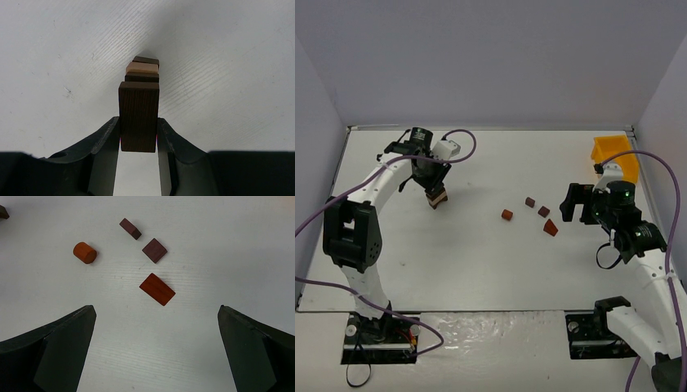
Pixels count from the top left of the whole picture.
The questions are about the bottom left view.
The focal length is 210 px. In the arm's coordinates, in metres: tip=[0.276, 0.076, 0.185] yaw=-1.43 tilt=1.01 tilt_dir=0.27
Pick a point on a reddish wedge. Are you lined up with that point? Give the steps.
Reddish wedge: pixel (157, 289)
Spot straight below the gripper: (180, 309)
Offset right in the picture ~ -0.033 m
Offset up in the picture ~ 0.031 m
Picture right, in the arm's axes = (cos(yaw), sin(yaw)) = (cos(-1.43), sin(-1.43)) = (0.140, -0.990)
Picture up, in the arm's axes = (-sin(yaw), cos(yaw)) = (0.990, 0.140)
Move = offset right * picture right + offset up * picture up = -0.033 * (0.140, -0.990) + 0.031 * (0.990, 0.140) = (0.026, 0.037) m
New position = tip + move = (0.276, 0.076) + (0.026, 0.037) = (0.302, 0.113) m
Length of the move = sqrt(0.026**2 + 0.037**2) = 0.045 m
Lined up (within 0.02 m)? 0.045 >= 0.02, so no
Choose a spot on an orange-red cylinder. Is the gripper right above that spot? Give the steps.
Orange-red cylinder: pixel (84, 252)
Spot straight below the gripper: (180, 309)
Offset right in the picture ~ -0.156 m
Offset up in the picture ~ 0.095 m
Picture right, in the arm's axes = (cos(yaw), sin(yaw)) = (cos(-1.43), sin(-1.43)) = (0.140, -0.990)
Picture up, in the arm's axes = (-sin(yaw), cos(yaw)) = (0.990, 0.140)
Move = offset right * picture right + offset up * picture up = -0.156 * (0.140, -0.990) + 0.095 * (0.990, 0.140) = (0.072, 0.168) m
New position = tip + move = (0.276, 0.076) + (0.072, 0.168) = (0.348, 0.244) m
Length of the move = sqrt(0.072**2 + 0.168**2) = 0.183 m
Lined up (within 0.02 m)? 0.183 >= 0.02, so no
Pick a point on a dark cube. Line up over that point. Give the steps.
Dark cube: pixel (154, 250)
Spot straight below the gripper: (180, 309)
Offset right in the picture ~ -0.039 m
Offset up in the picture ~ 0.095 m
Picture right, in the arm's axes = (cos(yaw), sin(yaw)) = (cos(-1.43), sin(-1.43)) = (0.140, -0.990)
Picture up, in the arm's axes = (-sin(yaw), cos(yaw)) = (0.990, 0.140)
Move = offset right * picture right + offset up * picture up = -0.039 * (0.140, -0.990) + 0.095 * (0.990, 0.140) = (0.089, 0.052) m
New position = tip + move = (0.276, 0.076) + (0.089, 0.052) = (0.365, 0.128) m
Length of the move = sqrt(0.089**2 + 0.052**2) = 0.103 m
Lined up to begin with (within 0.02 m)? 0.103 >= 0.02, so no
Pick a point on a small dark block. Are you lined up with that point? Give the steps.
Small dark block: pixel (130, 228)
Spot straight below the gripper: (180, 309)
Offset right in the picture ~ -0.075 m
Offset up in the picture ~ 0.131 m
Picture right, in the arm's axes = (cos(yaw), sin(yaw)) = (cos(-1.43), sin(-1.43)) = (0.140, -0.990)
Picture up, in the arm's axes = (-sin(yaw), cos(yaw)) = (0.990, 0.140)
Move = offset right * picture right + offset up * picture up = -0.075 * (0.140, -0.990) + 0.131 * (0.990, 0.140) = (0.119, 0.093) m
New position = tip + move = (0.276, 0.076) + (0.119, 0.093) = (0.395, 0.169) m
Length of the move = sqrt(0.119**2 + 0.093**2) = 0.151 m
Lined up (within 0.02 m)? 0.151 >= 0.02, so no
